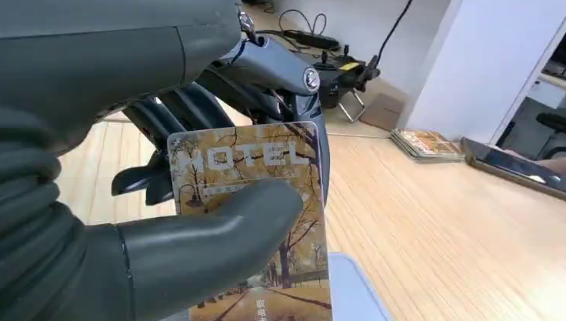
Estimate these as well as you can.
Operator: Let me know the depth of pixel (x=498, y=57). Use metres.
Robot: 0.428 m
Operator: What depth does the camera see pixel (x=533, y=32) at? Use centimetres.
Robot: 42.4 cm
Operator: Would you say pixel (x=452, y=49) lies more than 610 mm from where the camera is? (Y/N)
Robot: N
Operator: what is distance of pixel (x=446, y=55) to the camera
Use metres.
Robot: 0.403 m
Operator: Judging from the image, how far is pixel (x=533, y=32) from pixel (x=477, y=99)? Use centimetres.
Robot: 10.8 cm
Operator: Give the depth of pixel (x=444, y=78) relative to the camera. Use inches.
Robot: 16.5 in
